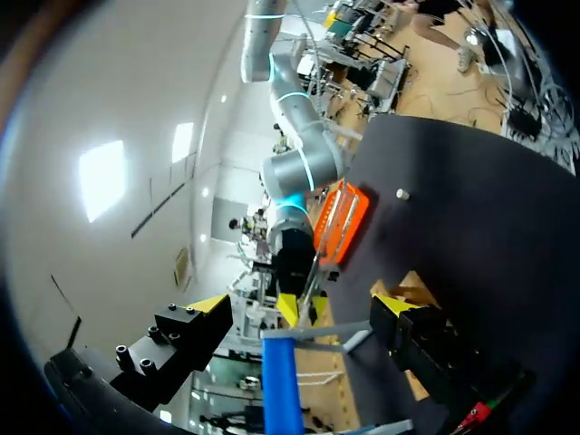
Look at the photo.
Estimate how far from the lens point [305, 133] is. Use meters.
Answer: 0.38
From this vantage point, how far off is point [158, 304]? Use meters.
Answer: 2.56
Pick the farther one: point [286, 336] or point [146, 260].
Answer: point [146, 260]
